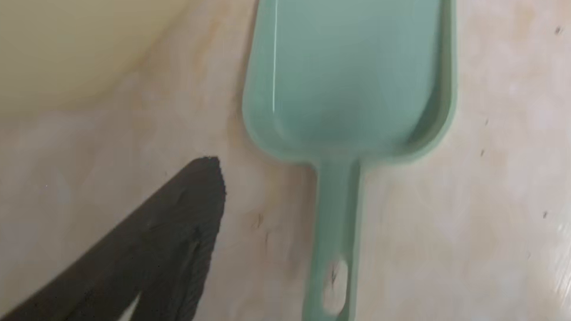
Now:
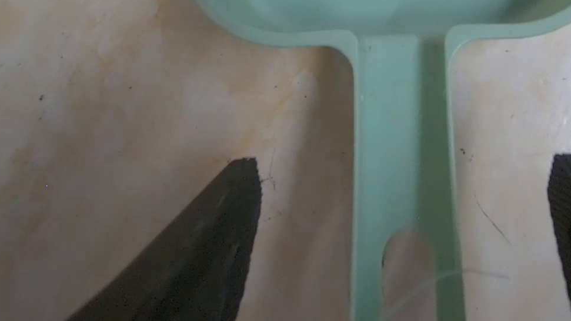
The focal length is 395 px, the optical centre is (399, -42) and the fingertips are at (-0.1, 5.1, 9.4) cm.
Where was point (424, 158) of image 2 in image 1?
[346, 225]
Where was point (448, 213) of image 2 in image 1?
[355, 250]
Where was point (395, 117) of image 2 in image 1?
[335, 202]
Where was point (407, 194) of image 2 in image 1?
[338, 243]
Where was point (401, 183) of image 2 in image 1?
[336, 237]
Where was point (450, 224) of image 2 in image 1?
[355, 255]
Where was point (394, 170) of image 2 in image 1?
[333, 230]
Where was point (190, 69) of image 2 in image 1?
[242, 163]
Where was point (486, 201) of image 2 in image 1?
[391, 249]
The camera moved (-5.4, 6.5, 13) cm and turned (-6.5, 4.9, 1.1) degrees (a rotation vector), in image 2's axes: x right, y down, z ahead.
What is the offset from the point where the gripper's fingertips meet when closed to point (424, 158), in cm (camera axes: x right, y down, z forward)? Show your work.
Match in image 1: (346, 225)
Lens distortion: small
With the camera's turn undone = (346, 225) rotated by (6.5, -4.9, -1.1) degrees = (320, 168)
Parallax in x = 320 - 424 = -104 px
Pixels from centre = 320 - 399 = -79 px
Depth = (focal length × move right - pixels from centre × move ahead) / parallax = (395 × (-5.4) - (-79) × 13) / (-104) = (-2133 - (-1027)) / (-104) = -1106 / (-104) = 10.6 cm
Right of the camera ≈ 0.6 cm
Down from the camera ≈ 5.0 cm
Offset = (right, down, depth) - fingertips = (0.6, 5.0, 10.6) - (-0.1, 5.1, 9.4) = (0.7, -0.1, 1.2) cm
If I closed now, would that point be between the fingertips? maybe
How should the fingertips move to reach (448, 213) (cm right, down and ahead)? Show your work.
Match in image 1: (355, 250)
Lens distortion: small
With the camera's turn undone = (355, 250) rotated by (6.5, -4.9, -1.1) degrees = (330, 190)
Parallax in x = 330 - 448 = -118 px
Pixels from centre = 330 - 399 = -69 px
Depth = (focal length × move right - pixels from centre × move ahead) / parallax = (395 × (-5.4) - (-69) × 13) / (-118) = (-2133 - (-897)) / (-118) = -1236 / (-118) = 10.5 cm
Right of the camera ≈ 1.3 cm
Down from the camera ≈ 6.4 cm
Offset = (right, down, depth) - fingertips = (1.3, 6.4, 10.5) - (-0.1, 5.1, 9.4) = (1.4, 1.3, 1.1) cm
If I closed now, would that point be between the fingertips? maybe
